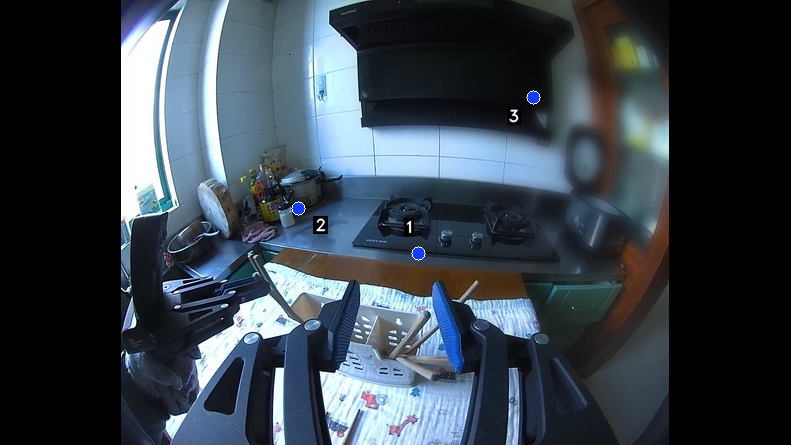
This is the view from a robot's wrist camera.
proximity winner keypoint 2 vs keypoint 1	keypoint 1
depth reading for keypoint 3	615 millimetres
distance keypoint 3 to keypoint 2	1263 millimetres
